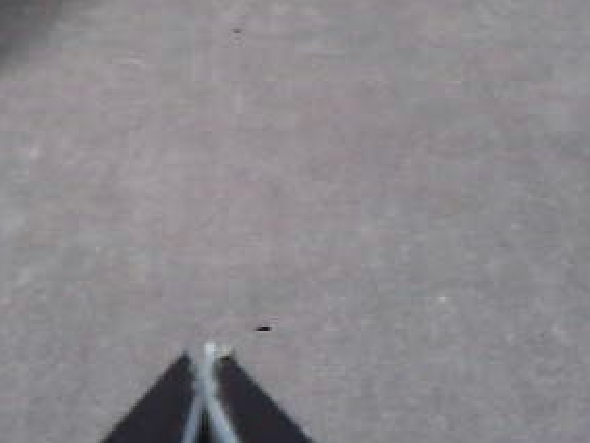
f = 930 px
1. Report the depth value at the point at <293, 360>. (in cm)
It's roughly 30.7 cm from the lens.
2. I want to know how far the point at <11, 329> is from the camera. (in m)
Approximately 0.305 m.
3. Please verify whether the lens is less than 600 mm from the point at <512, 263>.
Yes.
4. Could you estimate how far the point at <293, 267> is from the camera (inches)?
13.6 in from the camera.
